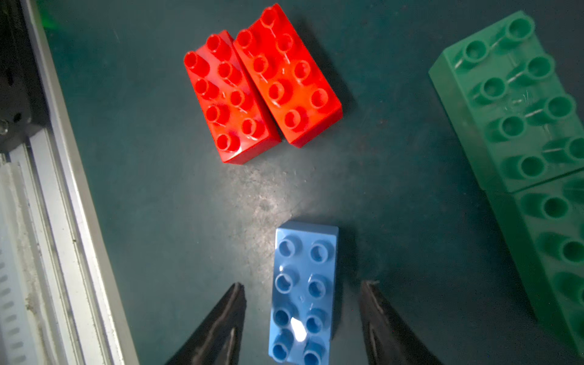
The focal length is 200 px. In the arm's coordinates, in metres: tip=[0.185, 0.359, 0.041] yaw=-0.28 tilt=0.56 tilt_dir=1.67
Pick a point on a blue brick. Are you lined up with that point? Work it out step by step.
Blue brick: pixel (303, 252)
Where the gripper would land: (297, 291)
Offset right in the picture ~ 0.003 m
Offset up in the picture ~ 0.018 m
Picture right, in the arm's axes = (cos(yaw), sin(yaw)) = (cos(-0.28), sin(-0.28)) = (0.961, -0.276)
Picture up, in the arm's axes = (-sin(yaw), cos(yaw)) = (0.276, 0.961)
Move = offset right * picture right + offset up * picture up = 0.003 * (0.961, -0.276) + 0.018 * (0.276, 0.961) = (0.008, 0.016) m
Target = tip + move = (0.185, 0.359) + (0.008, 0.016) = (0.193, 0.375) m
Length of the move = sqrt(0.008**2 + 0.016**2) = 0.018 m
Lined up (within 0.02 m)? 0.018 < 0.02, so yes
